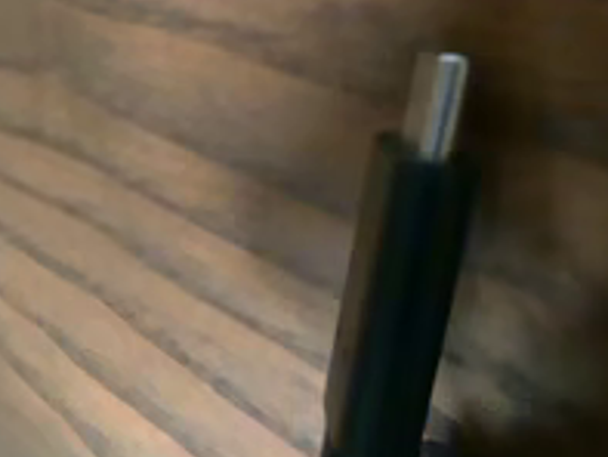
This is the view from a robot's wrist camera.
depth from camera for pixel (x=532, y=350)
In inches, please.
3.2 inches.

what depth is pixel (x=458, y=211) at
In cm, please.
7.2 centimetres.

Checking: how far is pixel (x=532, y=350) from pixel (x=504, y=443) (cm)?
1.1 centimetres.

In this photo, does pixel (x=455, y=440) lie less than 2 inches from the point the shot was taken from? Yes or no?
No.

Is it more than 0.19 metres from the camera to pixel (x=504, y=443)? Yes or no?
No.

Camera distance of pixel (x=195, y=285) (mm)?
115 millimetres.

